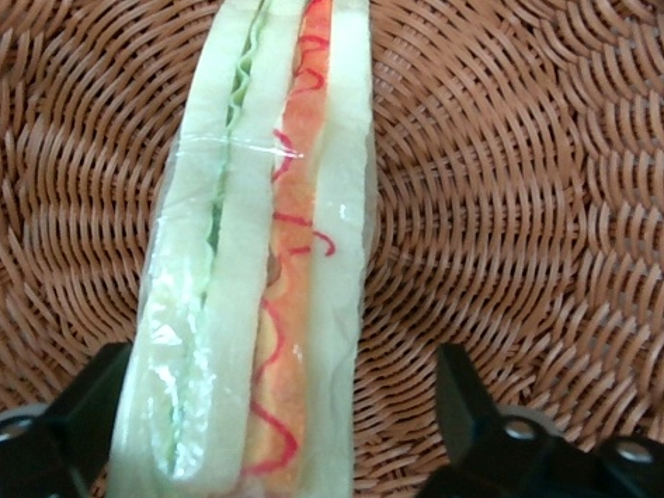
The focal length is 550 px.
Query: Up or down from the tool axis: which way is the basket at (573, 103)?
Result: up
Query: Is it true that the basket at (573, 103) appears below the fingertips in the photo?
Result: no
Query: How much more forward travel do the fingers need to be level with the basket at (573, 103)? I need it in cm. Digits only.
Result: 4.2
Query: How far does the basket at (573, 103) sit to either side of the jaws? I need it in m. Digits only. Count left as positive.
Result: -0.099
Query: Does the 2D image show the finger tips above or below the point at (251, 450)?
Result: above
